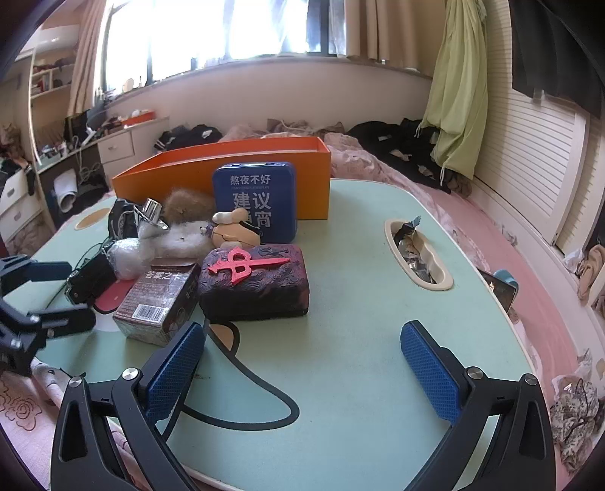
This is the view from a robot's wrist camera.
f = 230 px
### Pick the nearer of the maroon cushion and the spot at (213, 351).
Not visible.

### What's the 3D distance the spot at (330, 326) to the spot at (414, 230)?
0.141 m.

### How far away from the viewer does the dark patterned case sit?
0.117 m.

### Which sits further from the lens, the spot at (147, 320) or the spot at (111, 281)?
The spot at (111, 281).

